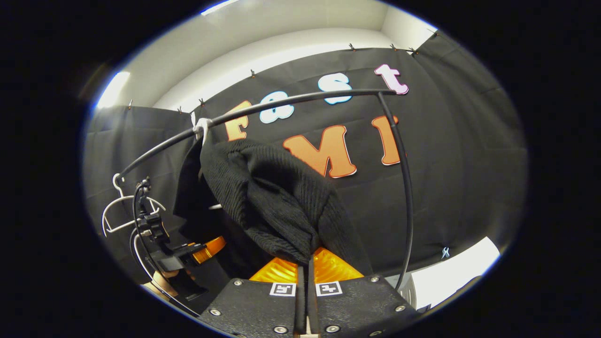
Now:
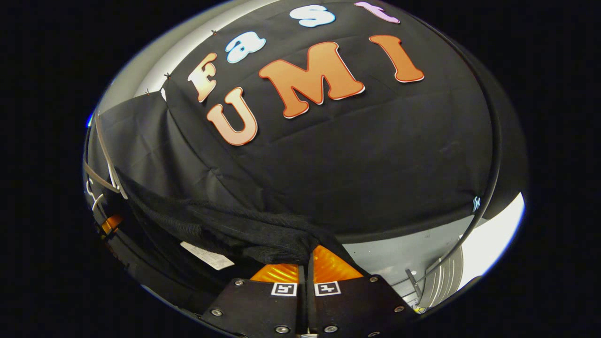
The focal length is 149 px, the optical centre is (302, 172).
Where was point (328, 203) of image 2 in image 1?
hidden
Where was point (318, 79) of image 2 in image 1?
[324, 159]
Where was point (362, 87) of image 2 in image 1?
[354, 170]
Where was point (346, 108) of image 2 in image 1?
[341, 184]
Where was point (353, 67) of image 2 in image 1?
[352, 151]
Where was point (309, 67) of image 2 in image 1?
[320, 148]
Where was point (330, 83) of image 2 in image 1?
[332, 164]
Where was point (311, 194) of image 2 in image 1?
hidden
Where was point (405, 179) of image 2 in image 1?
[377, 236]
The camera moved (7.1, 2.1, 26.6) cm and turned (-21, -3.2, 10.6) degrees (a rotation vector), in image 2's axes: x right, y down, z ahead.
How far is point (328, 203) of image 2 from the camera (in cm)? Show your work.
In image 1: hidden, so can't triangulate
Depth ≈ 87.7 cm
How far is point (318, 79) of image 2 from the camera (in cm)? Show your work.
In image 1: (324, 159)
Lens distortion: too large to triangulate
Depth ≈ 50.7 cm
